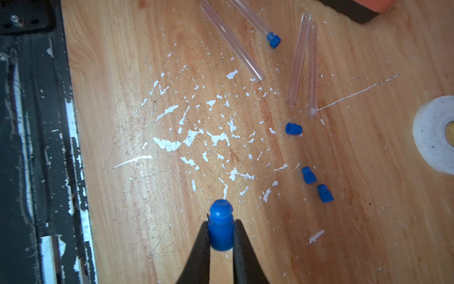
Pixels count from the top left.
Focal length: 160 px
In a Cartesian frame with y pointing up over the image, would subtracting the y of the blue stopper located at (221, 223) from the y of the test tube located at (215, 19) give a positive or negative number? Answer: positive
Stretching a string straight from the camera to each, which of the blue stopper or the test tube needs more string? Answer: the test tube
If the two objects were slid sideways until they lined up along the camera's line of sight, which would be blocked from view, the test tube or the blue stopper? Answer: the test tube
